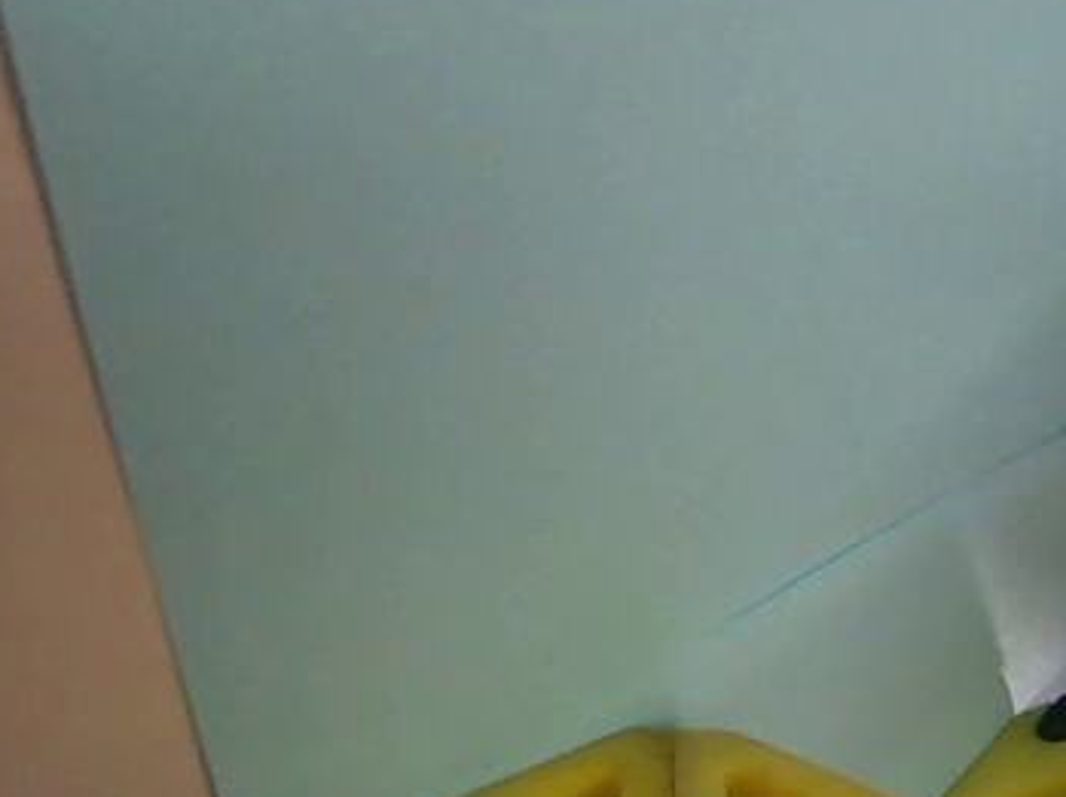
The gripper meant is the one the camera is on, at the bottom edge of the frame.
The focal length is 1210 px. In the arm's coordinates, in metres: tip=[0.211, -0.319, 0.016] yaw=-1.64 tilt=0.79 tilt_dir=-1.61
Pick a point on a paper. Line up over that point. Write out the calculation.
Paper: pixel (621, 71)
Where the gripper would land: (656, 782)
Error right in the picture: about -0.003 m
Error up in the picture: about 0.056 m
Picture right, in the arm's axes = (cos(yaw), sin(yaw)) = (cos(-1.64), sin(-1.64)) = (-0.069, -0.998)
Picture up, in the arm's axes = (-sin(yaw), cos(yaw)) = (0.998, -0.069)
Move = error right * picture right + error up * picture up = -0.003 * (-0.069, -0.998) + 0.056 * (0.998, -0.069) = (0.056, -0.001) m
Goal = tip + move = (0.211, -0.319) + (0.056, -0.001) = (0.267, -0.320) m
Length of the move = sqrt(0.056^2 + (-0.001)^2) = 0.056 m
Already lined up (within 0.02 m)? 0.056 >= 0.02, so no
